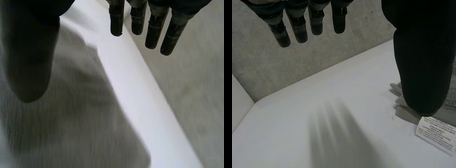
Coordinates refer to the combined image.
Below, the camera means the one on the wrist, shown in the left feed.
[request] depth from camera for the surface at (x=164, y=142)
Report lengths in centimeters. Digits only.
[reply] 42.9
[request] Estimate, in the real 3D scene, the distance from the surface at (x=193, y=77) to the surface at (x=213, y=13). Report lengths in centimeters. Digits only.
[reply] 29.3
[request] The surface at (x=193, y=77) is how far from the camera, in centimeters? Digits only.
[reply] 62.2
